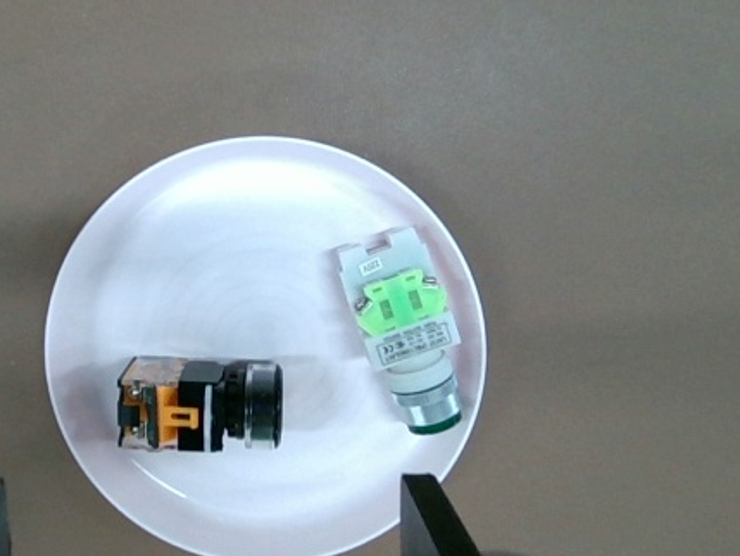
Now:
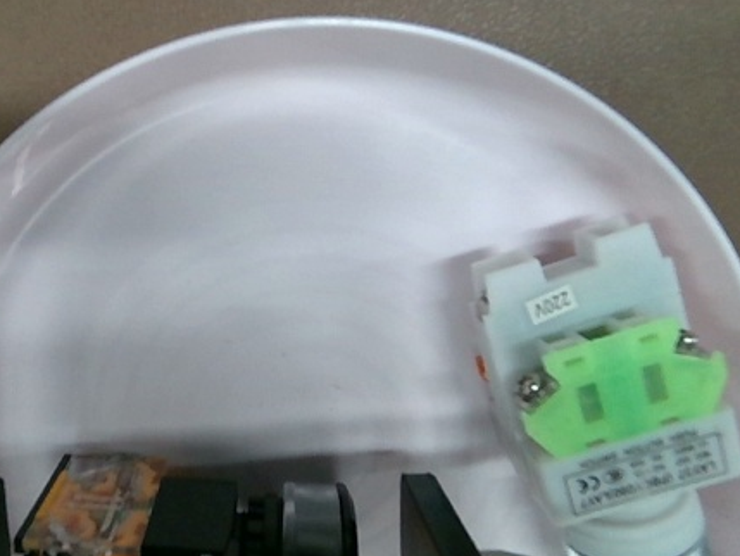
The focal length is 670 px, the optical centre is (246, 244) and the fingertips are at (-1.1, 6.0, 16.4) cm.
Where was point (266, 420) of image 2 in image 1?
[239, 338]
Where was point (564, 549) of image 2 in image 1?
[391, 396]
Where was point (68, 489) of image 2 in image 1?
[138, 367]
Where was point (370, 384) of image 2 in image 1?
[293, 317]
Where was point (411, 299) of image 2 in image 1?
[312, 271]
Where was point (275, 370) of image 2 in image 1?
[243, 310]
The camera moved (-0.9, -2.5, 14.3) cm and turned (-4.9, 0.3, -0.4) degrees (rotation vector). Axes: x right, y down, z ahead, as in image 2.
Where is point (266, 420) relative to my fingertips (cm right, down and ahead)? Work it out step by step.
Match in image 1: (239, 338)
Lens distortion: small
With the camera's turn undone = (239, 338) rotated by (4.9, -0.3, 0.4) degrees = (235, 280)
Shift in y = 280 − 420 = -140 px
Pixels from centre = 280 − 244 = 36 px
Depth = (focal length × move down − pixels from centre × move ahead) / shift = (670 × (-2.5) − 36 × 14.3) / (-140) = (-1675 − 514.8) / (-140) = -2189.8 / (-140) = 15.6 cm
Right of the camera = (x − centre x) × depth / focal length = (266 − 246) × 15.6 / 670 = 0.5 cm
Down from the camera = (y − centre y) × depth / focal length = (420 − 244) × 15.6 / 670 = 4.1 cm
From the fingertips = (right, down, depth) − fingertips = (0.5, 4.1, 15.6) − (-1.1, 6.0, 16.4) = (1.6, -1.9, -0.8) cm
If I closed now, would that point be between the fingertips? no
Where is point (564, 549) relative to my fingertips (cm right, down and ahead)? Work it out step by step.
Match in image 1: (391, 396)
Lens distortion: small
With the camera's turn undone = (391, 396) rotated by (4.9, -0.3, 0.4) degrees = (384, 338)
Shift in y = 338 − 549 = -211 px
Pixels from centre = 338 − 244 = 94 px
Depth = (focal length × move down − pixels from centre × move ahead) / shift = (670 × (-2.5) − 94 × 14.3) / (-211) = (-1675 − 1344.2) / (-211) = -3019.2 / (-211) = 14.3 cm
Right of the camera = (x − centre x) × depth / focal length = (564 − 246) × 14.3 / 670 = 6.8 cm
Down from the camera = (y − centre y) × depth / focal length = (549 − 244) × 14.3 / 670 = 6.5 cm
From the fingertips = (right, down, depth) − fingertips = (6.8, 6.5, 14.3) − (-1.1, 6.0, 16.4) = (7.9, 0.5, -2.1) cm
If I closed now, would that point be between the fingertips? no
